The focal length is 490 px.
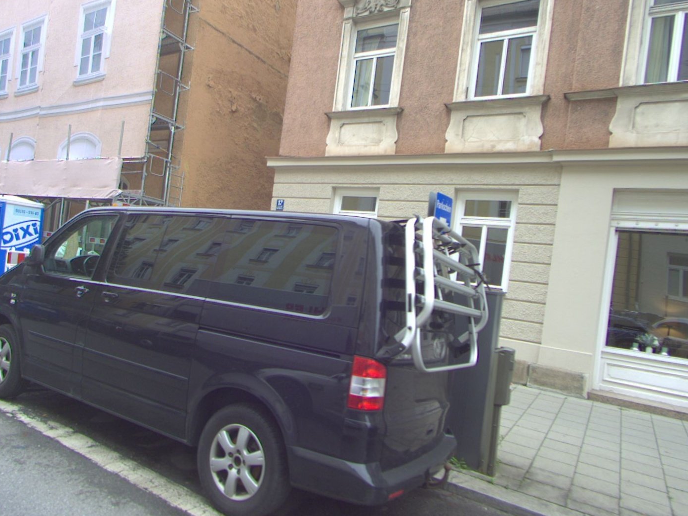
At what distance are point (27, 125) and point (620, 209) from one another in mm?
15676

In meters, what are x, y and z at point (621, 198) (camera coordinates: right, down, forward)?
(4.39, -0.91, 8.31)

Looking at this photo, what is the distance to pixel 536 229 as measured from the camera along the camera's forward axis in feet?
28.4

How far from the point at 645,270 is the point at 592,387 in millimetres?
6005

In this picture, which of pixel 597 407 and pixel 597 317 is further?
pixel 597 317

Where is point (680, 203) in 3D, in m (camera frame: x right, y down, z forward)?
(5.08, -0.79, 7.99)

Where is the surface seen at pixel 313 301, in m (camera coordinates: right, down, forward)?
(-0.18, 0.25, 2.86)

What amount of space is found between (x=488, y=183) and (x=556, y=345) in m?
2.91

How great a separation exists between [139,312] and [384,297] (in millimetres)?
1852

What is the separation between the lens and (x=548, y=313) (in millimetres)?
8448

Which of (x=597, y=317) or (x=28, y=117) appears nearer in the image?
(x=597, y=317)

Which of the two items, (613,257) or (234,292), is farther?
(613,257)

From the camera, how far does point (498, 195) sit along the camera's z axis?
921cm

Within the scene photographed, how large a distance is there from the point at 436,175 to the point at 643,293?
676 cm

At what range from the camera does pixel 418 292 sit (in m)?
2.77

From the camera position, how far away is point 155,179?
525 inches

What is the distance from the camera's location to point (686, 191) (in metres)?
7.84

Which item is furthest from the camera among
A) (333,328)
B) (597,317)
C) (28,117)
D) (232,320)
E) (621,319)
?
(28,117)

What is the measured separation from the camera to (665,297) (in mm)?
12478

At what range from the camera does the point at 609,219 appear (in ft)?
26.8

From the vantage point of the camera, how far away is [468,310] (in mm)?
3880

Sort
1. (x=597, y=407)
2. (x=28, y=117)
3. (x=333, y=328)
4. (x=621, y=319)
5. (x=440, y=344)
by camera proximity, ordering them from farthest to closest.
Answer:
1. (x=28, y=117)
2. (x=621, y=319)
3. (x=597, y=407)
4. (x=440, y=344)
5. (x=333, y=328)

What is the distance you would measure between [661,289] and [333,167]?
8.48m
